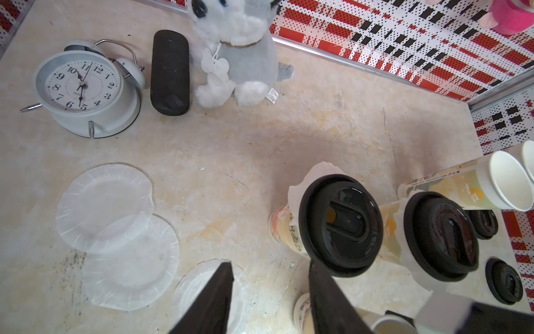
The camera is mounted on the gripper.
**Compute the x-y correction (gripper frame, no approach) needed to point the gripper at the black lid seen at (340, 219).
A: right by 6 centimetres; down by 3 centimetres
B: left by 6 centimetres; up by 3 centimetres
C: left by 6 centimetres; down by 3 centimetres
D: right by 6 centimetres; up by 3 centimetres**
A: right by 6 centimetres; down by 3 centimetres

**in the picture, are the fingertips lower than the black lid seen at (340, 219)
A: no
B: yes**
B: yes

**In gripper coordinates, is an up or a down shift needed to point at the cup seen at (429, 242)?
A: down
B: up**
A: down

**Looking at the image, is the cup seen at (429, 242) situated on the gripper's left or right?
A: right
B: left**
A: right

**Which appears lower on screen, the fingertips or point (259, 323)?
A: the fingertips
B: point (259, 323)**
B: point (259, 323)

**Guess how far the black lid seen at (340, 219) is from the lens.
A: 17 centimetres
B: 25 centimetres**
A: 17 centimetres

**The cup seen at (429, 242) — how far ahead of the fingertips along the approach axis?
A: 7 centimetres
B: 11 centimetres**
A: 7 centimetres

